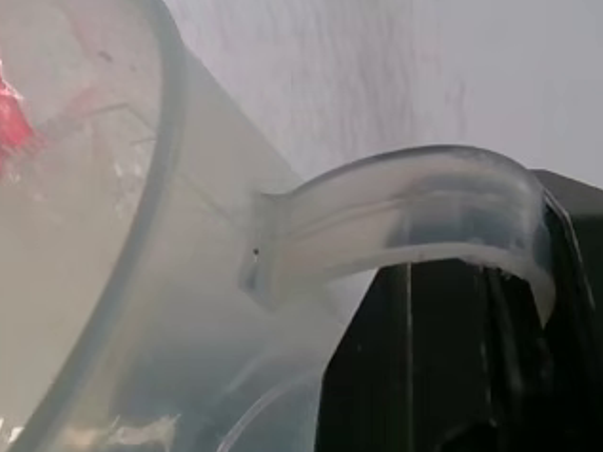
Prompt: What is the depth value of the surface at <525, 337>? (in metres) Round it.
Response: Its depth is about 0.07 metres.

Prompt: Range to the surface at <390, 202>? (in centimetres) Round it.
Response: I'd say 7 centimetres.

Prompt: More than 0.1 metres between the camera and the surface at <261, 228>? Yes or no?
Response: No.

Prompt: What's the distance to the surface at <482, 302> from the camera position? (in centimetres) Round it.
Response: Close to 7 centimetres.

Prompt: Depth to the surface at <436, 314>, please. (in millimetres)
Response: Roughly 65 millimetres from the viewpoint.

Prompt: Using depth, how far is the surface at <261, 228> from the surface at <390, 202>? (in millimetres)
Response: They're about 15 millimetres apart.

